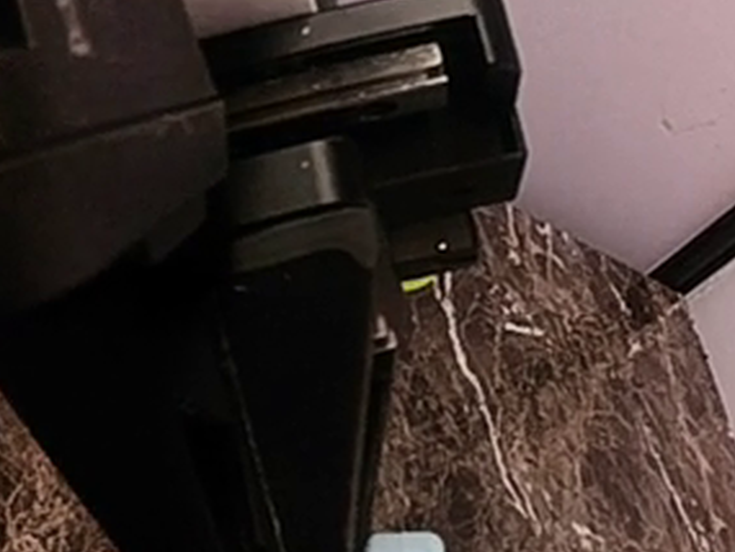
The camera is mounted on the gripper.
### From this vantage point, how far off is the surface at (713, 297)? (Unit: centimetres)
80.6 centimetres.

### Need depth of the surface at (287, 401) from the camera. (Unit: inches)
4.3 inches.

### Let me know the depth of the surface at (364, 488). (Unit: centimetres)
11.8 centimetres.

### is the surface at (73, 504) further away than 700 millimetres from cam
No.

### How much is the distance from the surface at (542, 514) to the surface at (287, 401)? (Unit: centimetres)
41.4 centimetres.

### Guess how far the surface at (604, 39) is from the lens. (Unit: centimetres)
64.1 centimetres.

